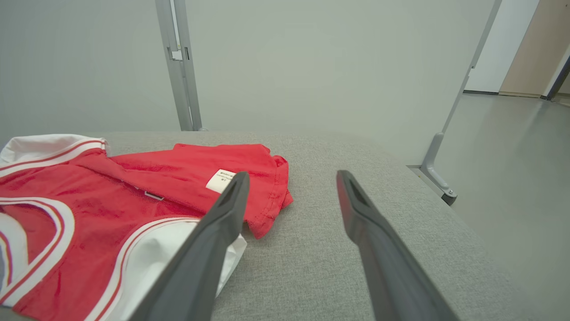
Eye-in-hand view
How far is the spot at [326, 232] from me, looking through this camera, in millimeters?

Maybe 256 mm.

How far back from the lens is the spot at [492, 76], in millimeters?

2697 mm or so.

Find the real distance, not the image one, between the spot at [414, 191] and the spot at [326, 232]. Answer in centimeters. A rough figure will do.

Approximately 19 cm.

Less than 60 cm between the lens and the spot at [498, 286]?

Yes.

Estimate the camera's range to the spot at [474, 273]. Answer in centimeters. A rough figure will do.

23 cm from the camera.

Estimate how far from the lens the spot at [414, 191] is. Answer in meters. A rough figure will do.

Depth: 0.35 m.

